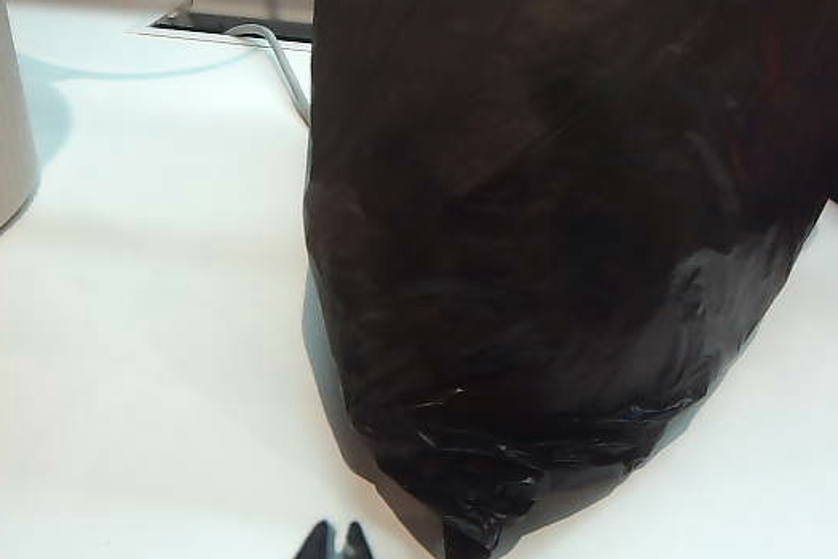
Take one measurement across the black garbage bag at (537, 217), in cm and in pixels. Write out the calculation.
Physical span ≈ 19.9 cm
Endpoints: (307, 217), (814, 217)
Span in pixels = 814 − 307 = 507 px
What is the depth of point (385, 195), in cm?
23.0
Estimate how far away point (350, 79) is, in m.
0.238
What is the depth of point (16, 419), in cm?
27.1
